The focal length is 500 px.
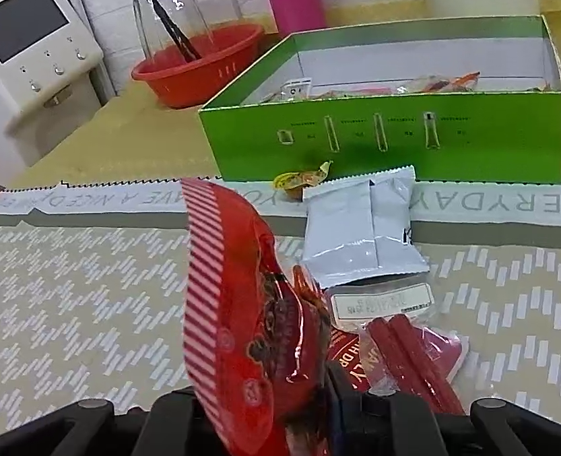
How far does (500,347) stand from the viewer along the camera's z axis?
8.68 inches

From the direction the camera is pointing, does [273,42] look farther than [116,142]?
Yes

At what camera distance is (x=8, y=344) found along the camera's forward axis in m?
0.325

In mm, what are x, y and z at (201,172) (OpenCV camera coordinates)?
(-72, -51, 452)

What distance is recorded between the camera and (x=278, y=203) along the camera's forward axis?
0.376 m

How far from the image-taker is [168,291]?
32.5cm

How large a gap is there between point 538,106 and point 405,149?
0.097 m

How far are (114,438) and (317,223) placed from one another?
22.3cm

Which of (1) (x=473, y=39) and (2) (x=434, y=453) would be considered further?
(1) (x=473, y=39)

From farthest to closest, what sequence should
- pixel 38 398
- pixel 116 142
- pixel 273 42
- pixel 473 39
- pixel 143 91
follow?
pixel 143 91, pixel 273 42, pixel 116 142, pixel 473 39, pixel 38 398

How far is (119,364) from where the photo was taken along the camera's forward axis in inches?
11.09

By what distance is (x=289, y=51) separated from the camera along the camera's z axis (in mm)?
523

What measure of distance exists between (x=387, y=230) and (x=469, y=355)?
0.282 feet

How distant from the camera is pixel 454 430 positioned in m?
0.084

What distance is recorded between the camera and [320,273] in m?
0.267

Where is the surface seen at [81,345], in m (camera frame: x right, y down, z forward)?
(-0.130, 0.076, 0.305)

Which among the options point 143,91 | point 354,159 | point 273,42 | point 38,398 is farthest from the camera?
point 143,91

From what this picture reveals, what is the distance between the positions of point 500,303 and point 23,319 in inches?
12.97

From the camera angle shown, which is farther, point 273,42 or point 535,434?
point 273,42

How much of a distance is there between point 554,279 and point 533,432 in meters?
0.198

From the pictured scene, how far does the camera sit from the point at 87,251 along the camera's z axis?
0.398 metres

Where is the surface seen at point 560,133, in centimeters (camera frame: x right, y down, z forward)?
(17.8, -6.2, 28.2)

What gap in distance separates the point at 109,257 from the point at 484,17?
40.8 centimetres
